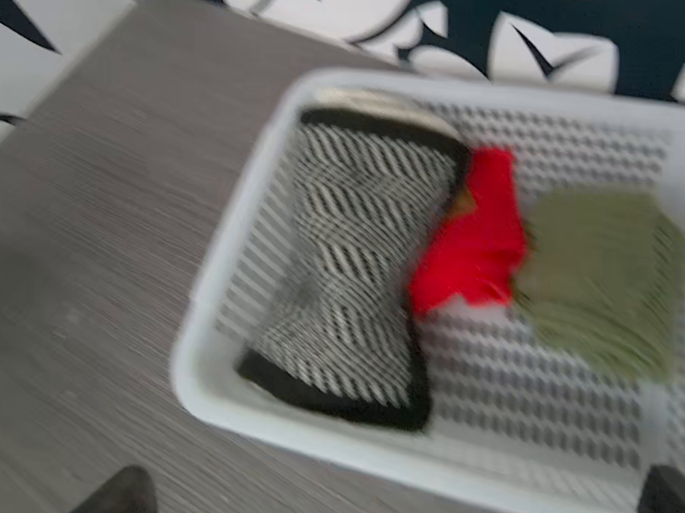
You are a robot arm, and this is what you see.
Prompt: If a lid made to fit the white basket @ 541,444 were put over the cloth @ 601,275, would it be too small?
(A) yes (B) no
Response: B

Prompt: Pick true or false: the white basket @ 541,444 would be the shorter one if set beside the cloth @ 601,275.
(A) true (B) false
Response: B

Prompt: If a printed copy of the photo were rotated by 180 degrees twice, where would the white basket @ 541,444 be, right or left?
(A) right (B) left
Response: A

